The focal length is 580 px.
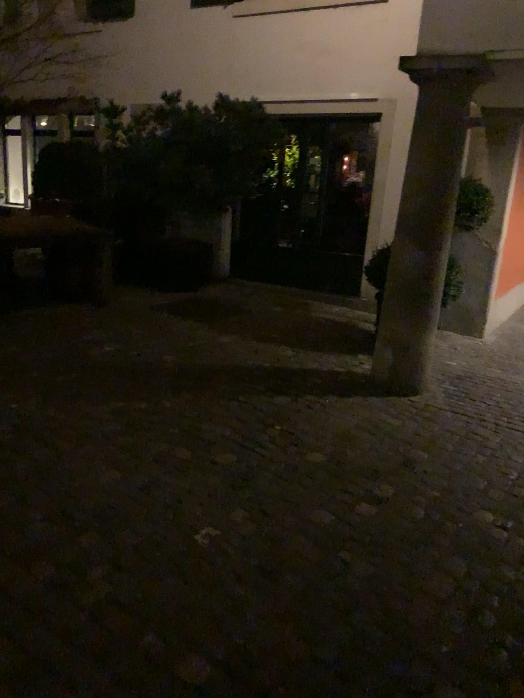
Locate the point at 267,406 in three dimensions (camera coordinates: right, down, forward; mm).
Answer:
(41, 414, 3689)

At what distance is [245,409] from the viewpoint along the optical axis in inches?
142

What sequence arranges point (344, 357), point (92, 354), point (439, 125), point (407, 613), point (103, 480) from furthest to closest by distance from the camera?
1. point (344, 357)
2. point (92, 354)
3. point (439, 125)
4. point (103, 480)
5. point (407, 613)

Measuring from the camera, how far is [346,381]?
422 cm

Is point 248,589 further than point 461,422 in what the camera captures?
No

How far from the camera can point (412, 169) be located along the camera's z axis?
3.85m

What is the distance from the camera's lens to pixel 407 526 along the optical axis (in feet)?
8.41

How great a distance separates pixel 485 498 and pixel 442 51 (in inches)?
108

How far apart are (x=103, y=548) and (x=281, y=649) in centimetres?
79

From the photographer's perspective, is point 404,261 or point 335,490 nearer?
point 335,490

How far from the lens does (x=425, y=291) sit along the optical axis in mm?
4004

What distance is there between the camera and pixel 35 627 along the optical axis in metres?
1.84

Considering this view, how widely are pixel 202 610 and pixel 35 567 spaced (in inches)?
24.9

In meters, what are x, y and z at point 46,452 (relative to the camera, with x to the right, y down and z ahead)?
(-1.06, 0.55, 2.86)

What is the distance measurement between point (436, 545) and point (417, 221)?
7.37ft

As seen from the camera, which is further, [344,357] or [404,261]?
[344,357]

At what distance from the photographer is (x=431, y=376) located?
4512 mm

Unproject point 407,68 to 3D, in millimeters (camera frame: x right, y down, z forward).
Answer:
(927, -1739, 3680)

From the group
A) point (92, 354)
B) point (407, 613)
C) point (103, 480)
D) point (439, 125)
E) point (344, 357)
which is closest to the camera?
point (407, 613)

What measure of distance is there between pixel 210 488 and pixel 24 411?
1.26 meters

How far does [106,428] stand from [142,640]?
59.1 inches

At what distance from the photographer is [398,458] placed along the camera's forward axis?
320 cm

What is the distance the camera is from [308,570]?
7.26 feet
